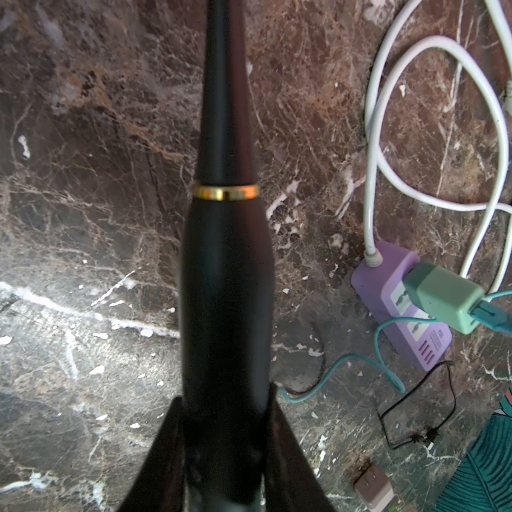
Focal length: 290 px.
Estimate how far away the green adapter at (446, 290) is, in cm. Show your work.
Actual span ≈ 3.7 cm
Edge pixels: (433, 316), (455, 274)
Span in pixels = √((455 − 433)² + (316 − 274)²) = 47 px
Depth = focal length × actual span / span in pixels = 290 × 3.7 / 47 = 22.8 cm
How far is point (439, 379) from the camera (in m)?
0.409
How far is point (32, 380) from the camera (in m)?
0.165
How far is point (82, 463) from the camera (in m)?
0.195
